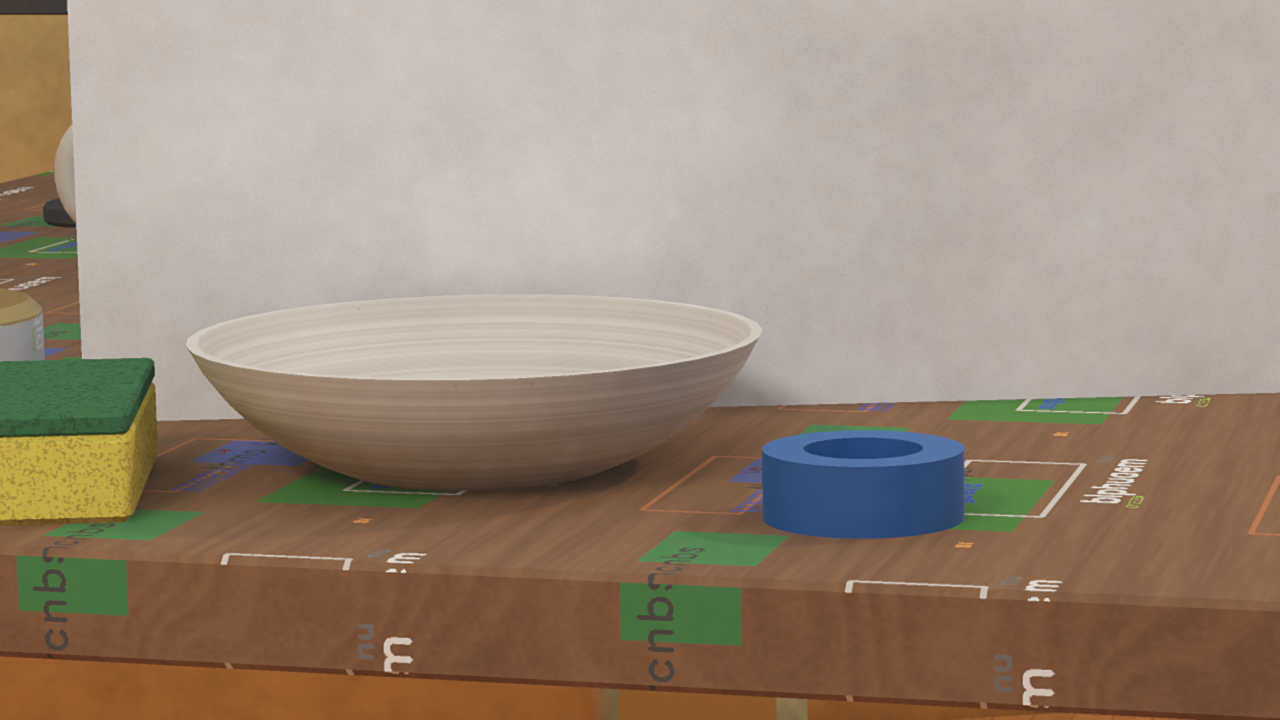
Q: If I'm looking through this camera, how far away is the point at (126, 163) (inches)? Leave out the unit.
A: 43.2
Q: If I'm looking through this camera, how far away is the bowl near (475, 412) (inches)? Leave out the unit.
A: 37.2
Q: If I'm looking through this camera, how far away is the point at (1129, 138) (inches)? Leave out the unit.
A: 43.8
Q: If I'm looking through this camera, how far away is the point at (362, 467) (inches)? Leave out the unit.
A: 38.5
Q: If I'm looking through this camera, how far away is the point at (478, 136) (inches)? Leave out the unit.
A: 43.4
